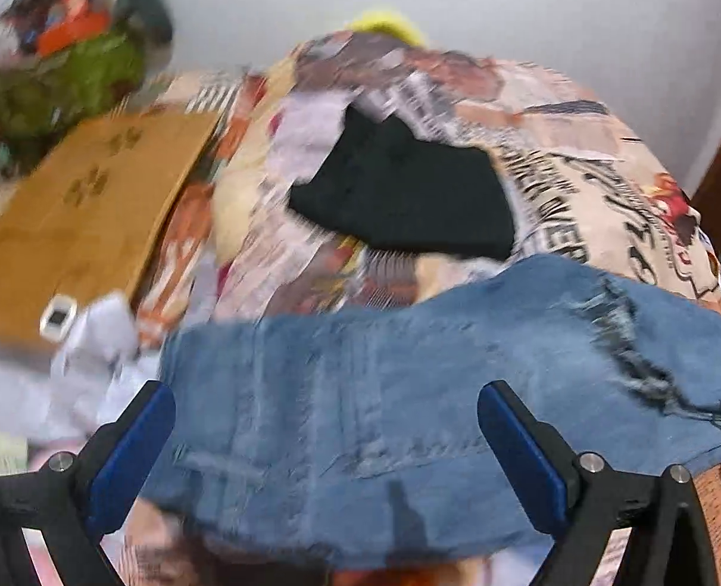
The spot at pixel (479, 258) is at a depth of 39 centimetres.
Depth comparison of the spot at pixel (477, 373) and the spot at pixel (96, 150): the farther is the spot at pixel (96, 150).
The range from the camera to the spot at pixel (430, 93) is 57 centimetres.
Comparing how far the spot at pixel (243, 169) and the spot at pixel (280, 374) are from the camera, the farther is the spot at pixel (243, 169).
